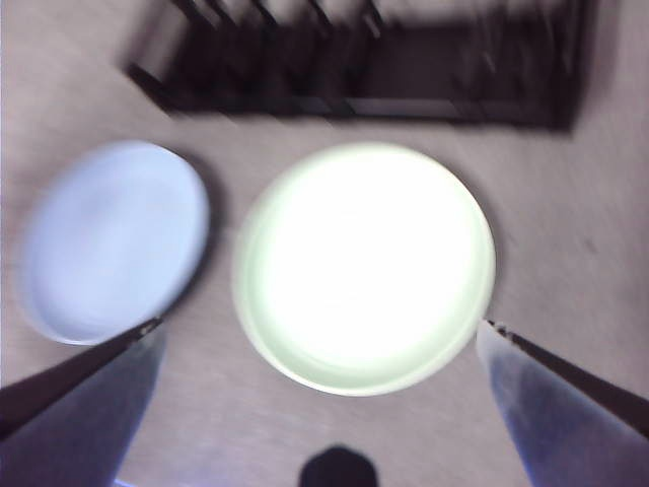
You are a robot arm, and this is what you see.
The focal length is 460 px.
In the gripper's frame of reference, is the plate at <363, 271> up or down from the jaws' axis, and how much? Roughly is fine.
Down: 9 centimeters.

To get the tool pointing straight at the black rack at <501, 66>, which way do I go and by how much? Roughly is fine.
Right: 15 centimeters; up: 7 centimeters.

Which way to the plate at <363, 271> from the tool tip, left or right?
Right.

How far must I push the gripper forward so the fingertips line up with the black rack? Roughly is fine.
31 centimeters.

